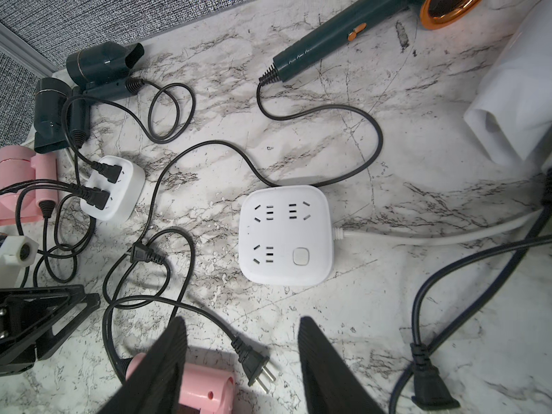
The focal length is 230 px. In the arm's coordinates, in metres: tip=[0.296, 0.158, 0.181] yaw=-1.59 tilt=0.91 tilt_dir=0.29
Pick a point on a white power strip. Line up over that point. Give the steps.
White power strip: at (285, 235)
Where the gripper would land: (305, 315)
Offset right in the image ≈ -0.009 m
Offset up in the image ≈ 0.073 m
Image right, in the arm's axes = (cos(yaw), sin(yaw)) = (cos(-1.59), sin(-1.59)) = (-0.019, -1.000)
Image up, in the arm's axes = (-sin(yaw), cos(yaw)) = (1.000, -0.019)
Move = offset right * image right + offset up * image up = -0.009 * (-0.019, -1.000) + 0.073 * (1.000, -0.019) = (0.073, 0.008) m
New position = tip + move = (0.296, 0.158) + (0.073, 0.008) = (0.369, 0.166) m
Length of the move = sqrt(0.073^2 + 0.008^2) = 0.073 m
Already lined up (within 0.02 m)? 0.073 >= 0.02, so no
